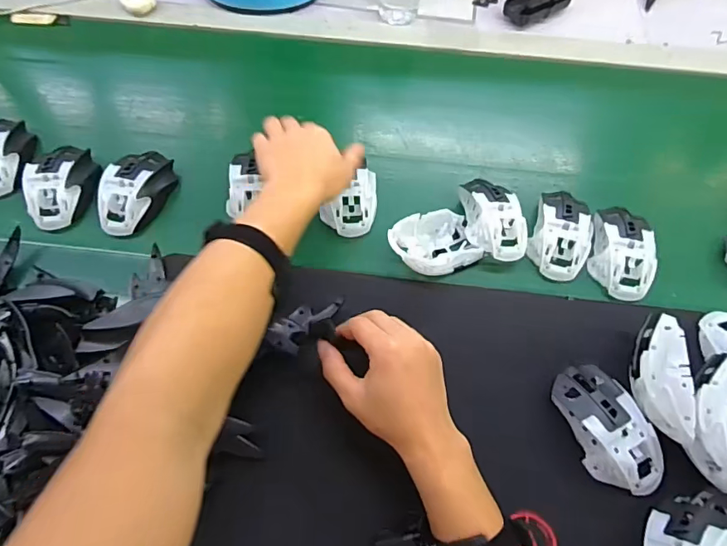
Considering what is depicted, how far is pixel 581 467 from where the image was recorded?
434 millimetres

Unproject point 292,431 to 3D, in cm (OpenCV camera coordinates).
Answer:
(-6.9, 15.3, 46.0)

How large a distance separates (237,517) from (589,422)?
323mm

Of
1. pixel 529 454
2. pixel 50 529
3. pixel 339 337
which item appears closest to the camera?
pixel 50 529

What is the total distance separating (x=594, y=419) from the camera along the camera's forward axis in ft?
1.37

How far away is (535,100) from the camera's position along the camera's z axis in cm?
77.0

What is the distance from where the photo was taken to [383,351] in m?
0.37

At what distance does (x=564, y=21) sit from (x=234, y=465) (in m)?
0.78

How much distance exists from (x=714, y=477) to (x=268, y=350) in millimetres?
402

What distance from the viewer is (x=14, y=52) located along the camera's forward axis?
2.773 ft

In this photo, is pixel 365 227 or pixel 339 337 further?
pixel 365 227

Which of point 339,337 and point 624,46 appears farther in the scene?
point 624,46

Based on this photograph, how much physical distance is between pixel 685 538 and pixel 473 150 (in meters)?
0.45

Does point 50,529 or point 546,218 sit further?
point 546,218

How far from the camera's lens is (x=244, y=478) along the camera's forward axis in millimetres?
435

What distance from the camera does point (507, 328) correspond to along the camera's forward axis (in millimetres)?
474

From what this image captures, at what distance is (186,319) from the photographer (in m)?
0.28

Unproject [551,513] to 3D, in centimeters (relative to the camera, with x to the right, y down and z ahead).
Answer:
(16.9, 21.5, 42.7)

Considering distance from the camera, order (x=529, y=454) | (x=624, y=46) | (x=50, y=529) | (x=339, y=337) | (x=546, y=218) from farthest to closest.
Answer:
(x=624, y=46)
(x=546, y=218)
(x=529, y=454)
(x=339, y=337)
(x=50, y=529)

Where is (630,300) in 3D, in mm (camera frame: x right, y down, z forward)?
(285, 30, 509)

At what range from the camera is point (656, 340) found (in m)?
0.42

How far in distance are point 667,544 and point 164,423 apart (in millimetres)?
385

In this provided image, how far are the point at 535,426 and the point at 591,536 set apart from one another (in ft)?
0.32
